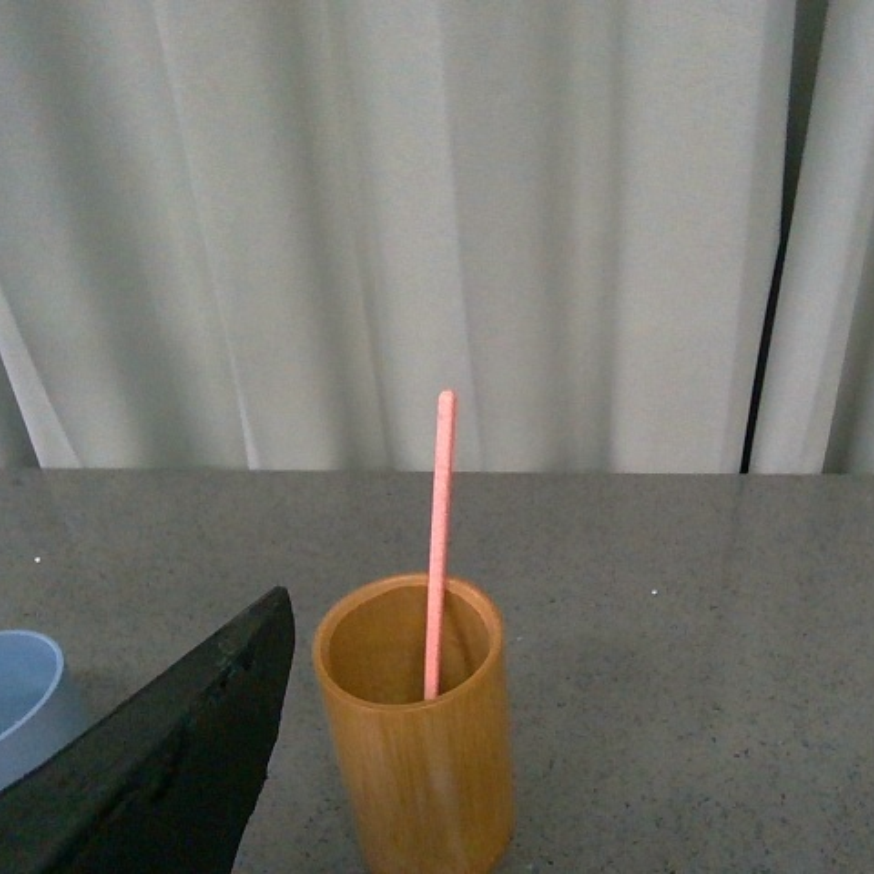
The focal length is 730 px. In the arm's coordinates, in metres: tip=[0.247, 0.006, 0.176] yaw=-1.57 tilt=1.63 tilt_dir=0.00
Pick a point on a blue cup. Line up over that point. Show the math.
Blue cup: pixel (10, 705)
Spot straight below the gripper: below the image
Offset right in the image ≈ -0.263 m
Offset up in the image ≈ 0.178 m
Image right, in the arm's axes = (cos(yaw), sin(yaw)) = (cos(-1.57), sin(-1.57)) = (0.001, -1.000)
Image up, in the arm's axes = (-sin(yaw), cos(yaw)) = (1.000, 0.001)
Move = offset right · image right + offset up · image up = -0.263 · (0.001, -1.000) + 0.178 · (1.000, 0.001) = (0.178, 0.263) m
Target = tip + move = (0.247, 0.006) + (0.178, 0.263) = (0.425, 0.269) m
Distance to move = √(0.178² + 0.263²) = 0.318 m
Already lined up (within 0.02 m)? 0.318 ≥ 0.02, so no
